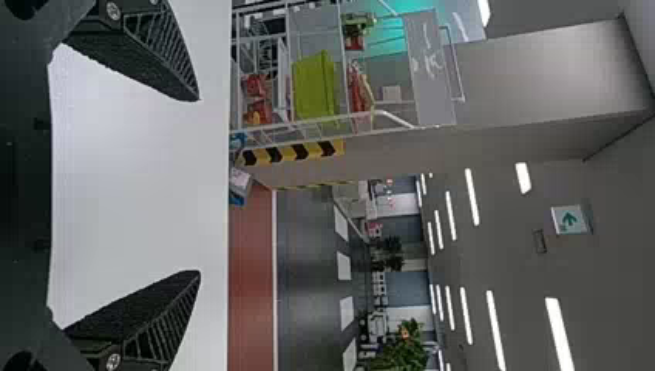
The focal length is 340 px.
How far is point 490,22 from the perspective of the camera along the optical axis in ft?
14.20

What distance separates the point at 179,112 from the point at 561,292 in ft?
13.14

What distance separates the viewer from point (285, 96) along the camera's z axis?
216.6 centimetres

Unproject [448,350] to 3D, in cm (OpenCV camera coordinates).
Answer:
(295.3, 422.4, 847.3)

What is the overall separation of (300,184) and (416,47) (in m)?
1.62

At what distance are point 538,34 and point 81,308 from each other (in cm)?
273.3

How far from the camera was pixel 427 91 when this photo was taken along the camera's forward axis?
179.9 centimetres

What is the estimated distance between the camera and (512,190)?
429.3cm

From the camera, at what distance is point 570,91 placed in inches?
81.70

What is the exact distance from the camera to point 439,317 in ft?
29.00

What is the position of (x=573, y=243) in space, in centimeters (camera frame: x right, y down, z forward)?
(218.8, 53.9, 301.3)

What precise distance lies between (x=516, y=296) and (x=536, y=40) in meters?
3.56

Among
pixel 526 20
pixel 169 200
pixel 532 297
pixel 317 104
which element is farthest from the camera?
pixel 532 297

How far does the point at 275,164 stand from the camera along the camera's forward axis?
2.57 metres

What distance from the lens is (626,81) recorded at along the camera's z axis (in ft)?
6.67

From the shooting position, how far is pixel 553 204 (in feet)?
10.78

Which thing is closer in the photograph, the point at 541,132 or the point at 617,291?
the point at 541,132

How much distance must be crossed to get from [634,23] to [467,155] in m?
1.25

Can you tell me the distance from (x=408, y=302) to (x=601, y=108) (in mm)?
8118

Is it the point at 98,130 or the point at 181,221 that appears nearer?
the point at 98,130

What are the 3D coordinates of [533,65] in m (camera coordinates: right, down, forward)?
(1.306, -0.768, 2.159)

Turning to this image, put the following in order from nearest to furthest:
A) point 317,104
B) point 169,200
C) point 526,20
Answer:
1. point 169,200
2. point 317,104
3. point 526,20

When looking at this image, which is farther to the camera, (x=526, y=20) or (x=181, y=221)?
(x=526, y=20)
